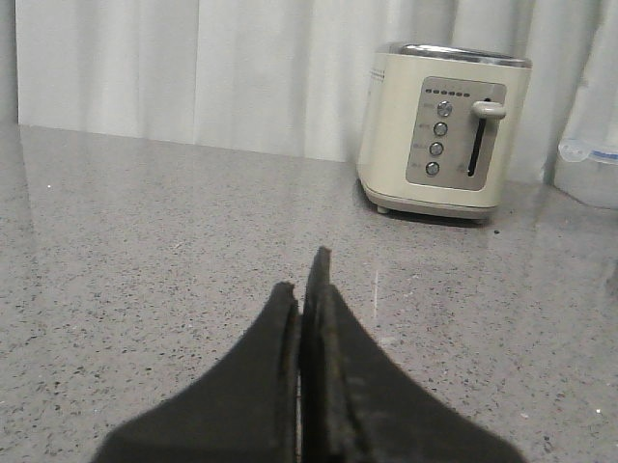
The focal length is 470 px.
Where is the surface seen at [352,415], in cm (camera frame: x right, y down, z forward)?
(0.6, 2.7, 6.2)

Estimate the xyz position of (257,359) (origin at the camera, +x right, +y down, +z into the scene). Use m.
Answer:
(-0.009, 0.024, 0.078)

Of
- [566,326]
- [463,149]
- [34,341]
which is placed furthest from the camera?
[463,149]

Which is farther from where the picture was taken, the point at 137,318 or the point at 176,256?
the point at 176,256

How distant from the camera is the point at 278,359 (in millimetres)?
78

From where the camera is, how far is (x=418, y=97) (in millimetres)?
471

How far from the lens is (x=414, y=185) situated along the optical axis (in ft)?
1.63

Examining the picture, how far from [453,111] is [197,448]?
1.520ft

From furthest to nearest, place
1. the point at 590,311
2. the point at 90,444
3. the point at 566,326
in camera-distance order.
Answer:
the point at 590,311
the point at 566,326
the point at 90,444

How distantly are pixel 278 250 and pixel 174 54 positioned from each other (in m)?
0.45

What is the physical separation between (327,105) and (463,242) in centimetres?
35.8

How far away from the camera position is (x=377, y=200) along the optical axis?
1.703ft

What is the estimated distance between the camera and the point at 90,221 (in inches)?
16.87

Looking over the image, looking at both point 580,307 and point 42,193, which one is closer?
point 580,307

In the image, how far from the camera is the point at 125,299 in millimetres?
310

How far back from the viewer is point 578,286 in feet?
1.31

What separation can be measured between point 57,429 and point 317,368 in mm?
174

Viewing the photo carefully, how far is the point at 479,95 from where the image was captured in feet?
1.52

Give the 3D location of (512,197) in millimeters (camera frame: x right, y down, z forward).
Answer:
(283, -18, 665)

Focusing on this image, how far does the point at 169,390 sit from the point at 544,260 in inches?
14.21

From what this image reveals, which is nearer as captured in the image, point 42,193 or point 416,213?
point 42,193

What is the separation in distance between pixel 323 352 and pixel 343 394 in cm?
1.7

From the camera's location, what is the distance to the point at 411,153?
488 mm
